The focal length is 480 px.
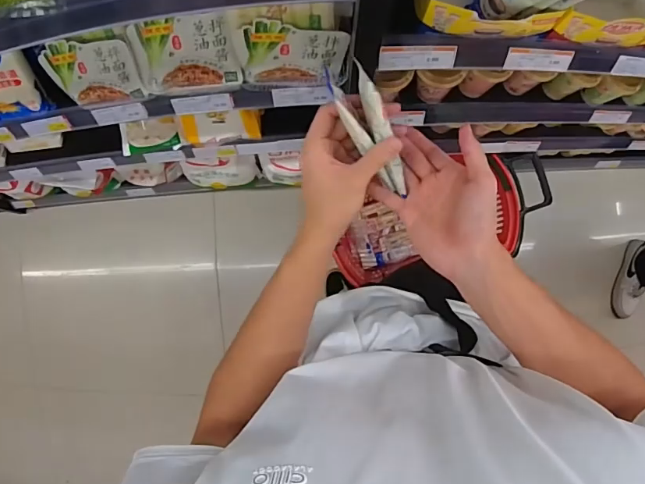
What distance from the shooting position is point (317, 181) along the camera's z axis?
436 millimetres

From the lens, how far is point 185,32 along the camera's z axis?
549 millimetres

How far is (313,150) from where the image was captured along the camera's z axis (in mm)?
433

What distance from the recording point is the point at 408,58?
55.0cm

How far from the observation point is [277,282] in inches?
17.94

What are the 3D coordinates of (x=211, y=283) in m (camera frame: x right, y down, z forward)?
(-0.334, 0.124, 1.408)

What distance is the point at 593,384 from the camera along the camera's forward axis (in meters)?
0.377

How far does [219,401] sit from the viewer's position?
0.437 meters

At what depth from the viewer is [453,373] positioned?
37.6 cm

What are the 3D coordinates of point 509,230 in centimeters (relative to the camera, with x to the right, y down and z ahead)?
(45.7, -2.7, 111.3)

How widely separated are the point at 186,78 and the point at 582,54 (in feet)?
1.754

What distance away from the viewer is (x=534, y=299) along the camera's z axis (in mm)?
397

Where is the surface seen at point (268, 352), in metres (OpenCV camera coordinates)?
(-0.053, 0.104, 0.445)

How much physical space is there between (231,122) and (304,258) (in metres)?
0.503
